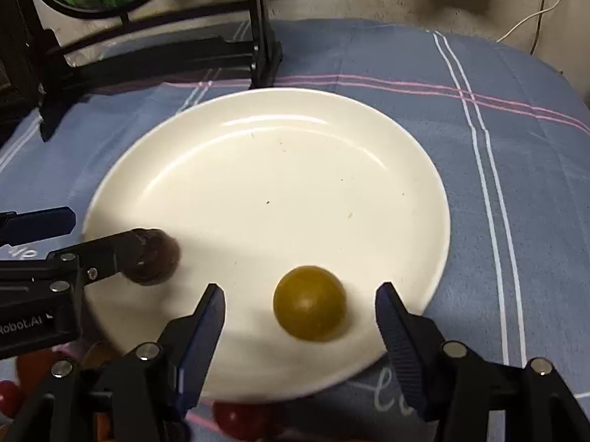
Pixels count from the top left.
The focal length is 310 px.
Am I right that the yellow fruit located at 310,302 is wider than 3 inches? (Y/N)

N.

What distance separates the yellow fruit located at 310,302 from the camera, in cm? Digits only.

14.6

